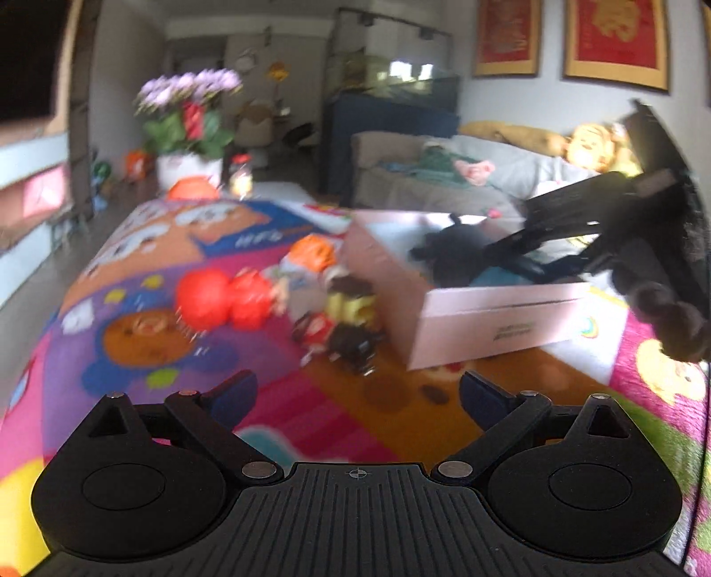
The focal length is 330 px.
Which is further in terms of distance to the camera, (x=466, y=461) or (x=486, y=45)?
(x=486, y=45)

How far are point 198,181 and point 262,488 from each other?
0.906 meters

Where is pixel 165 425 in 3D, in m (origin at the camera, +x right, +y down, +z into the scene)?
(-0.054, 0.037, 0.077)

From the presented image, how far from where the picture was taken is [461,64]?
2.136 meters

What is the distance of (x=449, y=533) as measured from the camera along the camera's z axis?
0.045m

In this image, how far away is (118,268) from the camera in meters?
0.310

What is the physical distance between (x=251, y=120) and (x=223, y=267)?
11.987 feet

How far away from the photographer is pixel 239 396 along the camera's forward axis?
4.47 inches

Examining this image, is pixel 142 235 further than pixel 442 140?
No

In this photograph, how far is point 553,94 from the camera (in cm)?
144.6

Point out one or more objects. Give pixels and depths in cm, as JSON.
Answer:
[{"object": "red toy", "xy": [225, 300], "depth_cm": 24.7}, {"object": "black plush", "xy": [453, 258], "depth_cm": 26.9}, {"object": "bright cartoon play mat", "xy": [133, 266], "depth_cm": 31.2}, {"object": "pale cardboard box", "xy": [489, 320], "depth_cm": 24.4}]

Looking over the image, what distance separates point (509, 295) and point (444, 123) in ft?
7.714

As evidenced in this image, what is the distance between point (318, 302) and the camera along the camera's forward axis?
0.314 meters

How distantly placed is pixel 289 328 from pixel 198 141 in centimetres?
104.2

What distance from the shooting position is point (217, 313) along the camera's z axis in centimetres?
24.6

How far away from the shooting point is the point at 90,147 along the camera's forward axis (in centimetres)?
181.4

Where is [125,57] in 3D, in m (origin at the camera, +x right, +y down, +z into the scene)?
(-2.698, -2.755, 2.382)

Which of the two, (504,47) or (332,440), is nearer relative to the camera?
(332,440)
